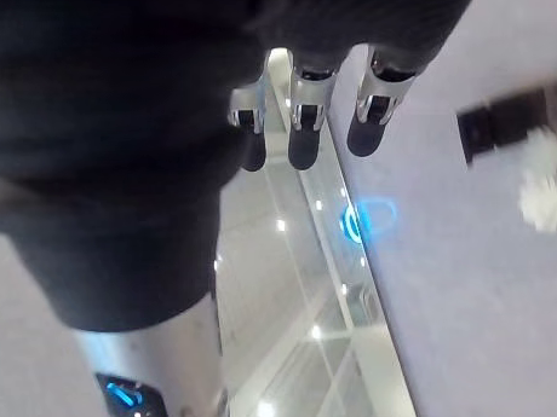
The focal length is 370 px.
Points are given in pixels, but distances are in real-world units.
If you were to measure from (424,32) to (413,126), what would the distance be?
1.217 feet

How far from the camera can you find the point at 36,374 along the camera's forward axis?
30.96 inches

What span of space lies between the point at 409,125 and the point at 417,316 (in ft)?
0.730

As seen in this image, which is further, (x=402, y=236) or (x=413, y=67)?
(x=402, y=236)

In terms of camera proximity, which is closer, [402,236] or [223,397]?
[223,397]

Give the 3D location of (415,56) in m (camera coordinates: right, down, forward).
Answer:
(0.029, -0.032, 0.087)

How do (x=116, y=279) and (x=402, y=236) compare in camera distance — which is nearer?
(x=116, y=279)

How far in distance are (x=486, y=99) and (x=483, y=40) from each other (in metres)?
0.053

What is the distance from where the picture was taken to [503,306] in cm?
41.6

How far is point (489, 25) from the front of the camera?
1.238 ft

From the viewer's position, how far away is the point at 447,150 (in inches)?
16.05

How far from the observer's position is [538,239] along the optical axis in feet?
1.293

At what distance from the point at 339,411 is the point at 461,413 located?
6.16 inches

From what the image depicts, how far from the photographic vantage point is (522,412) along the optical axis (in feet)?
1.401

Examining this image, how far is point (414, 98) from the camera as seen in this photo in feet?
1.342

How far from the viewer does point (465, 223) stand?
0.413m

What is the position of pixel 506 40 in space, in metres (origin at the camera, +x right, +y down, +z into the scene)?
(0.207, -0.152, 0.375)

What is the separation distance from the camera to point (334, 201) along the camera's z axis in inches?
17.95

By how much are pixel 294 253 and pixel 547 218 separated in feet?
0.877

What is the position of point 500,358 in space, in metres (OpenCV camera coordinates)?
(0.254, 0.173, 0.425)

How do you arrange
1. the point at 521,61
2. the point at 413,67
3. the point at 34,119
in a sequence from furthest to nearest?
the point at 521,61 > the point at 413,67 > the point at 34,119

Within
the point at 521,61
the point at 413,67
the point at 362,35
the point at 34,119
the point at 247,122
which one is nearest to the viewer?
the point at 34,119

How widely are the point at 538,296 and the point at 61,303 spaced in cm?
47.2
